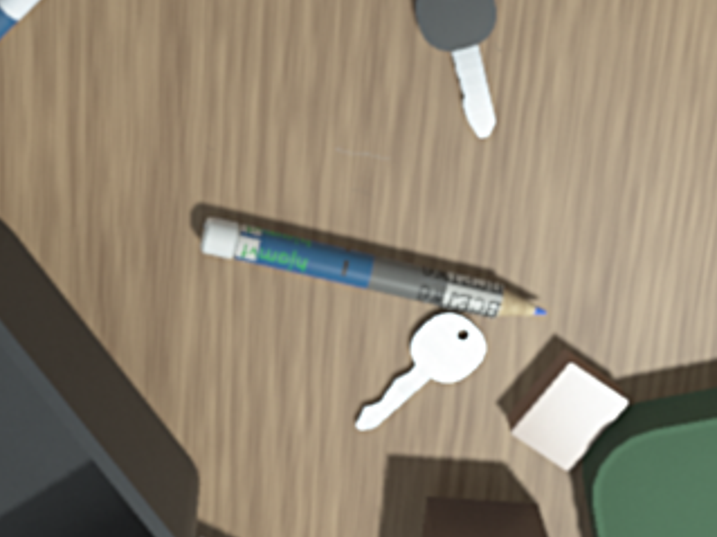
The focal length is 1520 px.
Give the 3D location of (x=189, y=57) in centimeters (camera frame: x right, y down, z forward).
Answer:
(-4.4, -5.5, 39.6)

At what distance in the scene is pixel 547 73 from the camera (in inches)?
15.82

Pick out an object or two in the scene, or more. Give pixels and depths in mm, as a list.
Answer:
- key [461,34]: 394 mm
- pen [362,270]: 409 mm

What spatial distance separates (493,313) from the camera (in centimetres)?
41.6

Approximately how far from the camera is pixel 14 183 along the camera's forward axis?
40.6 cm

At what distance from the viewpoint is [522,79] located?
1.320ft

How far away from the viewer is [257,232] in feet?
1.335

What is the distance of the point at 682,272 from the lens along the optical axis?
0.424 meters

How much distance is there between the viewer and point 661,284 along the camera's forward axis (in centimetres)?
42.5

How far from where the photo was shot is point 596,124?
408 mm

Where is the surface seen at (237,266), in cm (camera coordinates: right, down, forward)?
(-3.3, -0.1, 41.7)
